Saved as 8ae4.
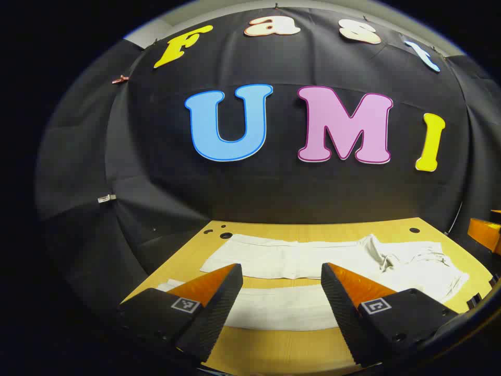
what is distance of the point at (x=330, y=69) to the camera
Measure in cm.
~36 cm
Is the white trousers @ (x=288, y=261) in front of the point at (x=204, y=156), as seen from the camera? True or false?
True
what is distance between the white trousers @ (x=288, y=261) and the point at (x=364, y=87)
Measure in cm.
~70 cm
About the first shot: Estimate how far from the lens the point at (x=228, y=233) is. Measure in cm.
~67 cm
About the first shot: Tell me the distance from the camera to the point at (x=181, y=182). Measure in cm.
~68 cm
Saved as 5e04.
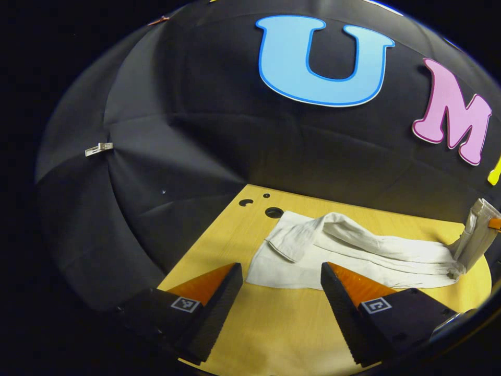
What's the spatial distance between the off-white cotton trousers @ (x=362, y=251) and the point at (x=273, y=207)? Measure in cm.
~29 cm
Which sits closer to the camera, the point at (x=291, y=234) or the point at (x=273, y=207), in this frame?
The point at (x=291, y=234)
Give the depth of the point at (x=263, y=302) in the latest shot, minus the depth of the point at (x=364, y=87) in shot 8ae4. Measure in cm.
-12 cm
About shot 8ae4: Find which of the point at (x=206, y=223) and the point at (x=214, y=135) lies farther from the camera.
The point at (x=206, y=223)
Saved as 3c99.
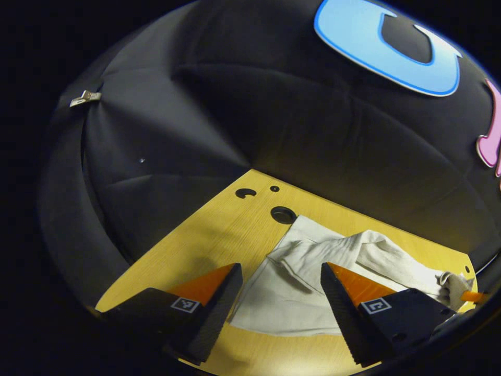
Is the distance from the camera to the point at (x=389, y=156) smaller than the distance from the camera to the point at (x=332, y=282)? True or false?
False
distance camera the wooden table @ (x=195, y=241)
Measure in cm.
~24 cm
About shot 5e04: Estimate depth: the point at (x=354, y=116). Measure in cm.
~29 cm
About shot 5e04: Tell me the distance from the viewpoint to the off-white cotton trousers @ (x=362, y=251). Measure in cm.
~32 cm
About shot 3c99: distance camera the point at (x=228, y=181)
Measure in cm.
~46 cm
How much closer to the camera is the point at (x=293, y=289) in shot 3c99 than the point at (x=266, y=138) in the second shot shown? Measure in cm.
25 cm
